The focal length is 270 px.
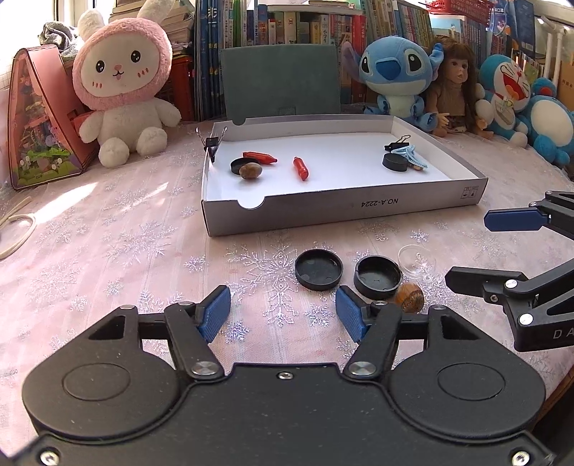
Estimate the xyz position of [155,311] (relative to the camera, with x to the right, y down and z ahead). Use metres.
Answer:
(-0.086, 0.056, 0.155)

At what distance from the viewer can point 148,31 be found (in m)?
0.275

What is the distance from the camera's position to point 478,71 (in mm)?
487

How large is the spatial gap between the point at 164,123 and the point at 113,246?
0.274 m

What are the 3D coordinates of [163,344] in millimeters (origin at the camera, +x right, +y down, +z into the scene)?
(-72, 70, 134)

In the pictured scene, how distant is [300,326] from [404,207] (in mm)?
151

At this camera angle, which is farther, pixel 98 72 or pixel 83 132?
pixel 83 132

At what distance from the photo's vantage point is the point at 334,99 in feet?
1.519

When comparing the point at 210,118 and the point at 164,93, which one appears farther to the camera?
the point at 210,118

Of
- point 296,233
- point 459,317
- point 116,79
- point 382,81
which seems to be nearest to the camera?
point 459,317

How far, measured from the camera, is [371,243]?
0.686 ft

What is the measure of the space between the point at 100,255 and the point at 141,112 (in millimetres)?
263

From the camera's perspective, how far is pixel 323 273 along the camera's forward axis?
0.184 meters

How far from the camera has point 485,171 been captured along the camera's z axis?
0.337 m

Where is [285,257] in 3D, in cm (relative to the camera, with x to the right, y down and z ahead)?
(0.0, 2.3, 19.8)

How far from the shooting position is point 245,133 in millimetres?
384

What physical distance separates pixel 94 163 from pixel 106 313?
33.2cm

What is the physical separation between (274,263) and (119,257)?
0.131 meters

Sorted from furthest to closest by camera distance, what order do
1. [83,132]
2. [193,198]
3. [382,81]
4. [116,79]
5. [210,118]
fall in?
1. [210,118]
2. [382,81]
3. [83,132]
4. [116,79]
5. [193,198]

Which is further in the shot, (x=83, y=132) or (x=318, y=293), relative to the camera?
(x=83, y=132)

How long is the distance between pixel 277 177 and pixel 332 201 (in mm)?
97

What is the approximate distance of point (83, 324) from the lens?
0.454ft

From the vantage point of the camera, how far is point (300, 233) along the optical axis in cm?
21.9
